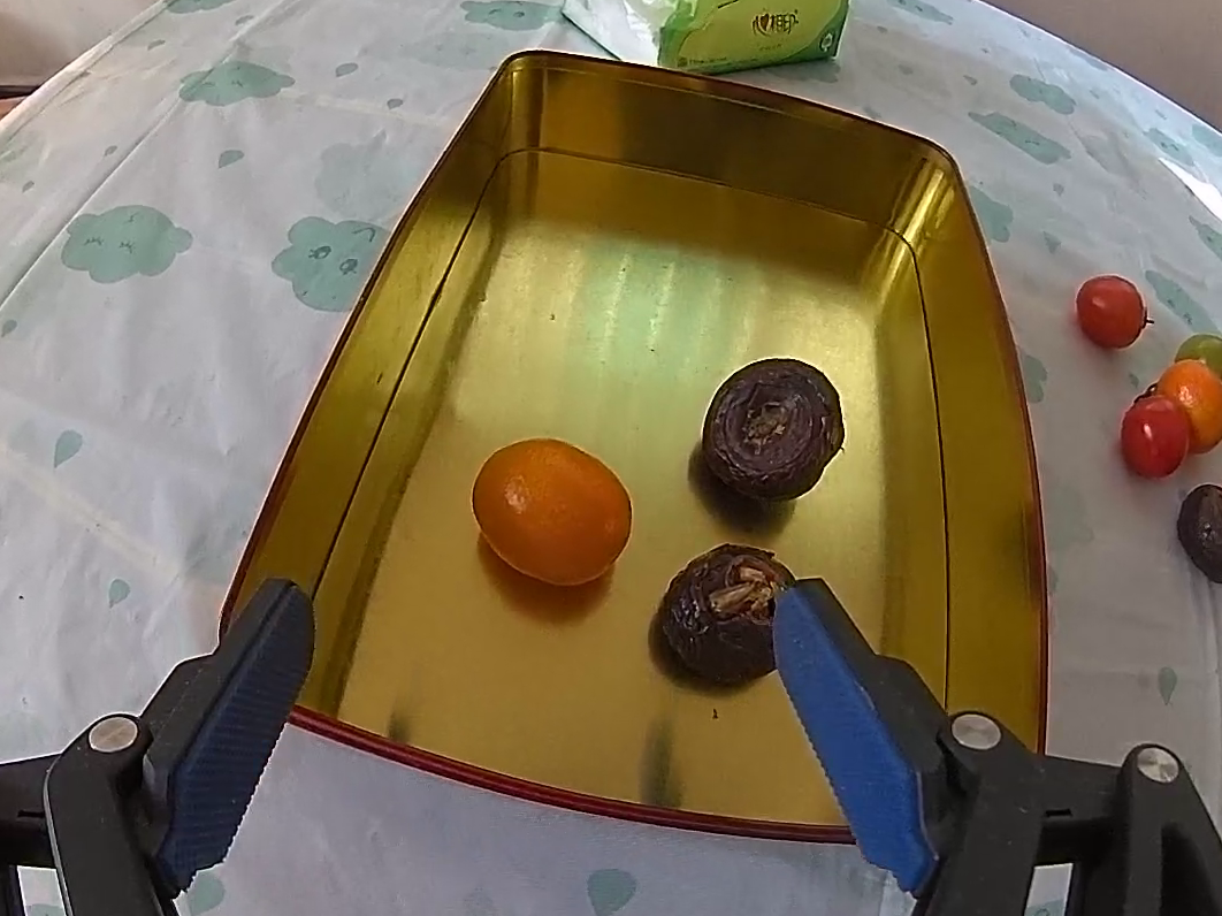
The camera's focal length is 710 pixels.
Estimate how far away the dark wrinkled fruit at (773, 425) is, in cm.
19.7
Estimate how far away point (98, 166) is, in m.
0.283
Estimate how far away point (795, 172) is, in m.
0.259
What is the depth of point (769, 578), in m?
0.162
